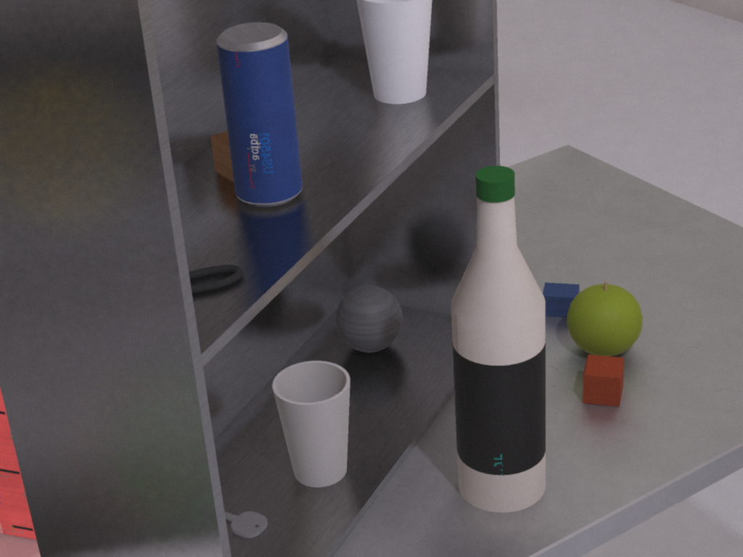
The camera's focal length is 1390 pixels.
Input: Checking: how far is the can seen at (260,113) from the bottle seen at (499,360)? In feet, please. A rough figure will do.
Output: roughly 1 foot
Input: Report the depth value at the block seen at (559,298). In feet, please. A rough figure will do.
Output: roughly 5 feet
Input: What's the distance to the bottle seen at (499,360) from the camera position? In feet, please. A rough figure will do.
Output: roughly 4 feet
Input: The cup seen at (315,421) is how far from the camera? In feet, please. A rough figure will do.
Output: roughly 4 feet
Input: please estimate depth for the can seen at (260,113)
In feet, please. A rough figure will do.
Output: roughly 3 feet
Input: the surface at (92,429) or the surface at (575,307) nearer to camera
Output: the surface at (92,429)
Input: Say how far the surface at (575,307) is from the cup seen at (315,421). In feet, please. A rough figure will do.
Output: roughly 1 foot
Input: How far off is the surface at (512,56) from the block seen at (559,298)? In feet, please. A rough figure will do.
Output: roughly 11 feet
